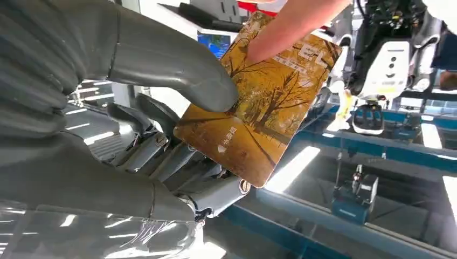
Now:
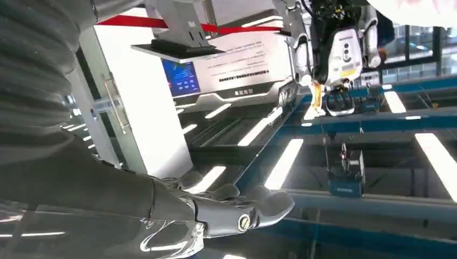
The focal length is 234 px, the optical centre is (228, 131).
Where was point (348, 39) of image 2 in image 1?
[398, 52]
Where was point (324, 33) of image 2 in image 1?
[373, 39]
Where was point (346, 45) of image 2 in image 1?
[394, 59]
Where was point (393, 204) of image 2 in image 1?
[397, 242]
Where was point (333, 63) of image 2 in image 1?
[373, 75]
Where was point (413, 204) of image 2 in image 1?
[419, 249]
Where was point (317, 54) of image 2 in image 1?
[357, 61]
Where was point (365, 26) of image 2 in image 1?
[423, 42]
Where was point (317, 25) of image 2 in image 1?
[367, 29]
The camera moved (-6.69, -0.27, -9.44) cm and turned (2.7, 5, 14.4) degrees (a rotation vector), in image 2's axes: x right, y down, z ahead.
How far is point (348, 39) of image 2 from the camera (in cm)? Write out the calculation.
In image 1: (398, 52)
Lens distortion: small
Corrected for the turn = (398, 52) rotated by (-2.7, -5, -14.4) degrees = (345, 33)
Shift in y = 33 − 39 = -6 px, too small to triangulate
Depth ≈ 163.8 cm
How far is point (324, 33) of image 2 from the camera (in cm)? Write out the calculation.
In image 1: (373, 39)
Lens distortion: small
Corrected for the turn = (373, 39) rotated by (-2.7, -5, -14.4) degrees = (320, 27)
Shift in y = 27 − 33 = -6 px, too small to triangulate
Depth ≈ 169.9 cm
